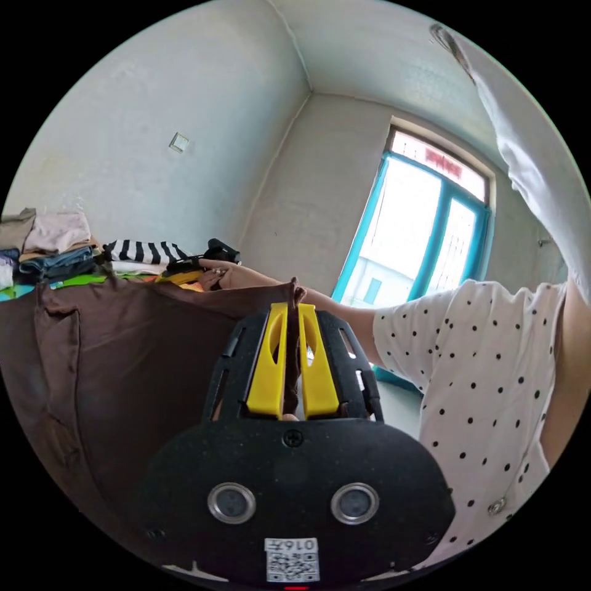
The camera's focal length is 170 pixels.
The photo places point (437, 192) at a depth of 6.0 ft.
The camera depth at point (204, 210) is 4.9 ft.
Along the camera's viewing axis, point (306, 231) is 7.3 ft out.
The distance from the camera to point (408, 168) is 6.2 ft.
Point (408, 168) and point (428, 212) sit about 2.5 ft from each other.
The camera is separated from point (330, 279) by 7.6 ft.
